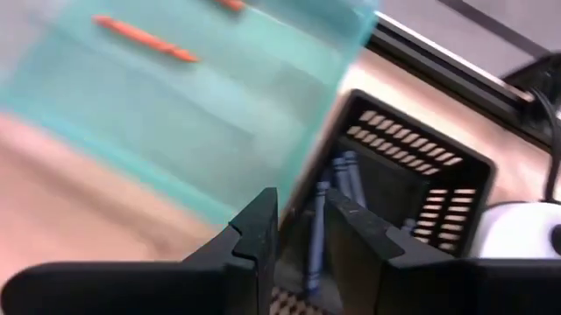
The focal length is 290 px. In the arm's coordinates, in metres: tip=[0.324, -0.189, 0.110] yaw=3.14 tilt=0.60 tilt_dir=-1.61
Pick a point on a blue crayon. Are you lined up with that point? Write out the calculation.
Blue crayon: pixel (313, 240)
Where the gripper would land if it went straight down: (294, 211)
Offset right in the image: about 0.018 m
Offset up in the image: about -0.019 m
Image right, in the arm's axes = (cos(yaw), sin(yaw)) = (cos(3.14), sin(3.14)) = (-1.000, 0.002)
Image up, in the arm's axes = (-sin(yaw), cos(yaw)) = (-0.002, -1.000)
Move = offset right * image right + offset up * image up = 0.018 * (-1.000, 0.002) + (-0.019) * (-0.002, -1.000) = (-0.018, 0.019) m
New position = tip + move = (0.324, -0.189) + (-0.018, 0.019) = (0.306, -0.170) m
Distance to move = sqrt((-0.018)^2 + 0.019^2) = 0.026 m
Lined up (within 0.02 m)? 0.026 >= 0.02, so no
